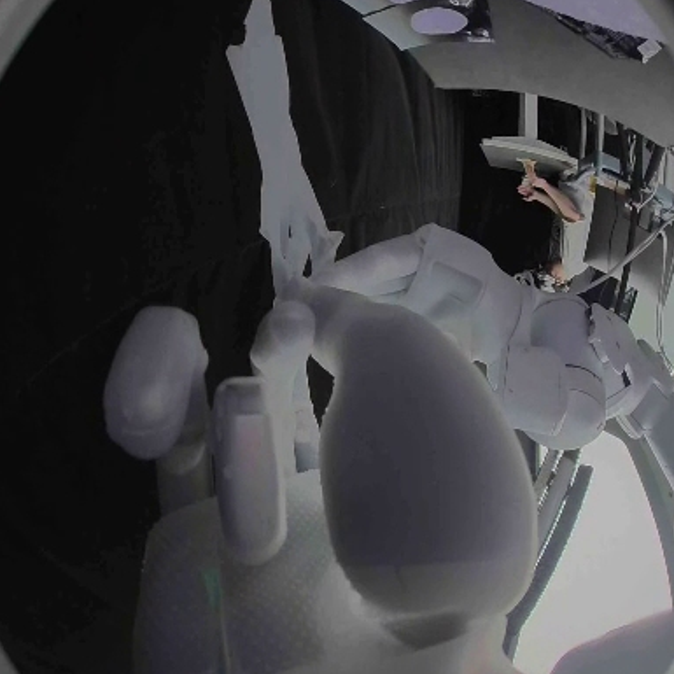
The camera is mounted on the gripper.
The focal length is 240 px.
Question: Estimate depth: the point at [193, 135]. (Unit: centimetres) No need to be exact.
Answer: 36cm

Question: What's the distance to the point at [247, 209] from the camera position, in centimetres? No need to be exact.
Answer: 51cm

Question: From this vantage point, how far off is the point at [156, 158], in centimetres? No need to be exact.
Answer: 32cm

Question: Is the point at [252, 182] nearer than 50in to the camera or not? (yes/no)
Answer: yes

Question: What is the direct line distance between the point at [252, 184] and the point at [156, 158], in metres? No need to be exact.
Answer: 0.23m

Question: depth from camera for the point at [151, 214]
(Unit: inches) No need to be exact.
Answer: 13in

